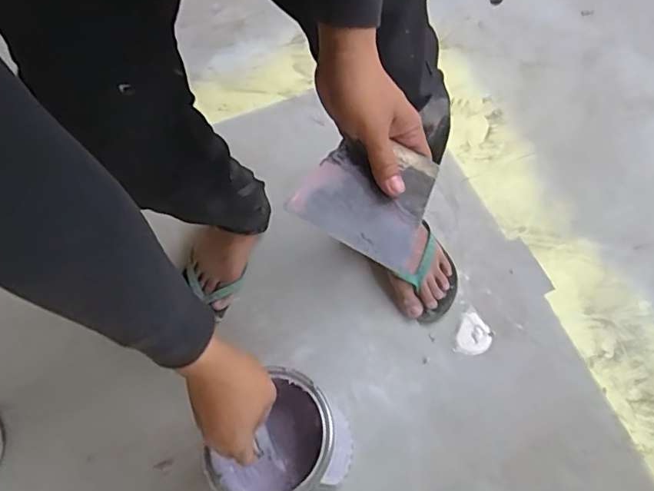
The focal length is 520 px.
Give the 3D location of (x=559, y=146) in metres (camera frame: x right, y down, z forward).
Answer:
(0.457, -0.195, 0.975)

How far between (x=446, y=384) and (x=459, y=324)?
98mm

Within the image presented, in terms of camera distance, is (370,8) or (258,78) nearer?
(370,8)

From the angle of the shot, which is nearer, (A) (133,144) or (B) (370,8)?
(B) (370,8)

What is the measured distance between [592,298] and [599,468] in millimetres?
249

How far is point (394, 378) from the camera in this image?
863 mm

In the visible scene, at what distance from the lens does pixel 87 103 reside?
49.2cm

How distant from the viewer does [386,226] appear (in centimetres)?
43.6

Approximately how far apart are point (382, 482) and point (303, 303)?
30.3 centimetres

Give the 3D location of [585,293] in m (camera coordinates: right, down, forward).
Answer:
(0.424, 0.079, 0.831)

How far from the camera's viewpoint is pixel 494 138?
39.08 inches

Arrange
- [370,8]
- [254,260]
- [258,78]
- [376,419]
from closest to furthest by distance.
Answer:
1. [370,8]
2. [376,419]
3. [254,260]
4. [258,78]

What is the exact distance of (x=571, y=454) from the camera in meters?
0.76

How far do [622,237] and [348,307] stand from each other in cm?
49.1

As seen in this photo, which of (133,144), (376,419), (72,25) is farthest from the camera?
(376,419)

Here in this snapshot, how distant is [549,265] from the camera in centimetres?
86.7

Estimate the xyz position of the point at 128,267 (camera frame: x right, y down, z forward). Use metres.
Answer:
(-0.153, 0.015, 0.421)

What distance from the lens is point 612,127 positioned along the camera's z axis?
96.1cm

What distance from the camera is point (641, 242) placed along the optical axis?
0.85 metres

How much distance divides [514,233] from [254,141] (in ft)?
1.73

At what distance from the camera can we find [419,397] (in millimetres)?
850

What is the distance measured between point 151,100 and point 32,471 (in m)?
0.67

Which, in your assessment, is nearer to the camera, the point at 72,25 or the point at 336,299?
the point at 72,25
